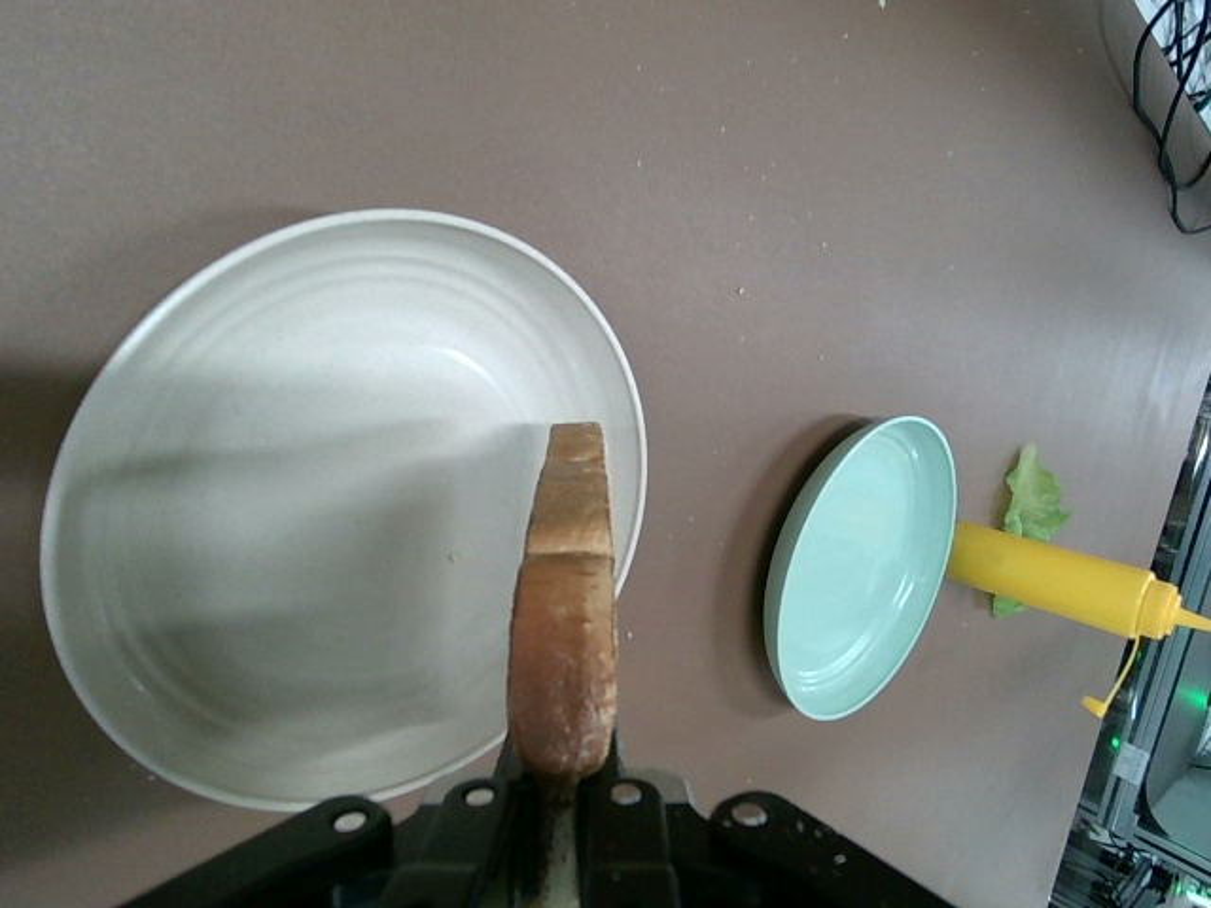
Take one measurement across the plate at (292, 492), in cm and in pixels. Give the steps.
Real span ~ 19.7 cm
Edges: (140, 759), (538, 251)
Span in the image = sqrt((538 - 140)**2 + (759 - 251)**2) = 645 px
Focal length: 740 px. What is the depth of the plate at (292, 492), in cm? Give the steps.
Depth = focal length * real span / span in the image = 740 * 19.7 / 645 = 22.6 cm
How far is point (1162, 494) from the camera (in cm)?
111.9
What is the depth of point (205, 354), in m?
0.206
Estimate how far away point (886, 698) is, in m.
0.599
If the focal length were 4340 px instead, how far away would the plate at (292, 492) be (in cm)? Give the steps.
Depth = focal length * real span / span in the image = 4340 * 19.7 / 645 = 132.6 cm
